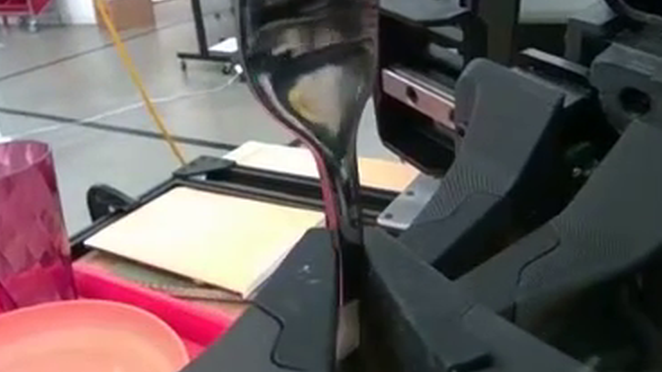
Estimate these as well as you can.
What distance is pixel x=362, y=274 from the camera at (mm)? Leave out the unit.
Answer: 93
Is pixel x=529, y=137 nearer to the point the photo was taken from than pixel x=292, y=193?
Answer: Yes
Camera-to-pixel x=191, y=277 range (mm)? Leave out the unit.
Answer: 546
